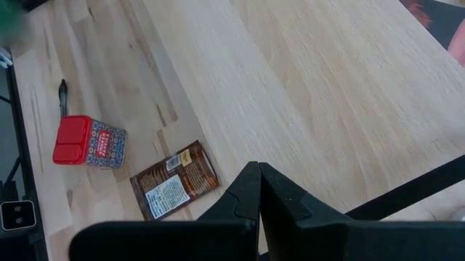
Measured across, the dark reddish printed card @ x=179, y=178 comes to 7.4 cm.
